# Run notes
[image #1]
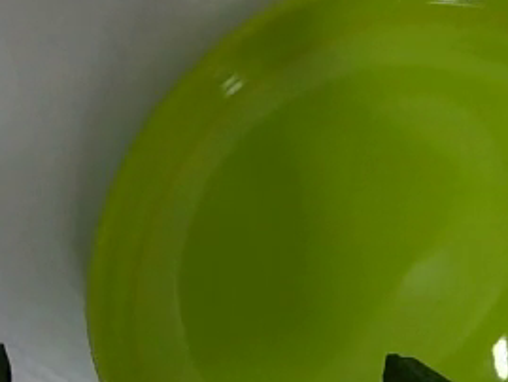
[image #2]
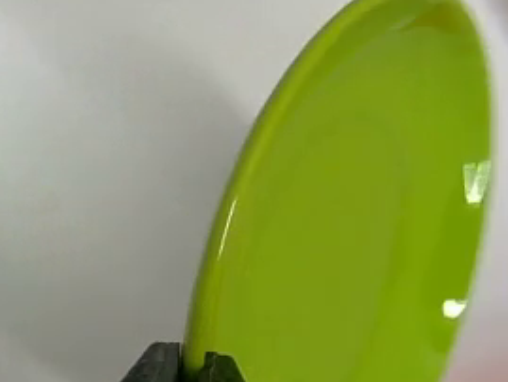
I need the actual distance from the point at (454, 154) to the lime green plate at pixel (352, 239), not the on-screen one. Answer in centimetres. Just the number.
4.8
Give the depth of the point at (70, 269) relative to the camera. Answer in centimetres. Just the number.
32.5
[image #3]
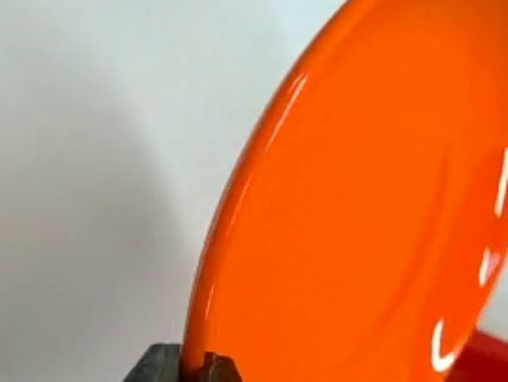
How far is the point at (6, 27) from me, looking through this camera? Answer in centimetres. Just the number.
31.2
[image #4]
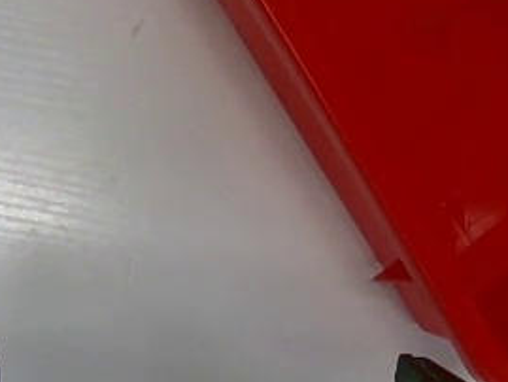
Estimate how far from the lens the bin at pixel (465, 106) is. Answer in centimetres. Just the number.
39.1
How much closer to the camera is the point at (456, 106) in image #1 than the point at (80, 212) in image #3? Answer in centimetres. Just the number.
15.4
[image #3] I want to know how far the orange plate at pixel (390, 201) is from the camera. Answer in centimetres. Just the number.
18.8
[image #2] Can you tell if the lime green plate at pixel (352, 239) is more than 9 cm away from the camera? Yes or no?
yes
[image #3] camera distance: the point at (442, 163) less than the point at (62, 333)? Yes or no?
yes
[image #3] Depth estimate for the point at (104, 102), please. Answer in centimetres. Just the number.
34.6
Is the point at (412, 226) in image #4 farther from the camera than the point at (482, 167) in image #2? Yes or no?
yes
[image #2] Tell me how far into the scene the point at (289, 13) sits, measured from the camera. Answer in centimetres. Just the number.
38.5
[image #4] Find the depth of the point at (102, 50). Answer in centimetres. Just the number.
34.2
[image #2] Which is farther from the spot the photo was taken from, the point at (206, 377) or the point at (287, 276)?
point at (287, 276)
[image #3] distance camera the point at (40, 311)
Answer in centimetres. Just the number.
32.2
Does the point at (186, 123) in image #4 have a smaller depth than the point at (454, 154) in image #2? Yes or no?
no
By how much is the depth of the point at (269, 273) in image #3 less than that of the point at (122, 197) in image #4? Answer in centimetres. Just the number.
18.2
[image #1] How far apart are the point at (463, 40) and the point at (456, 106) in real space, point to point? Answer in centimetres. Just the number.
1.6
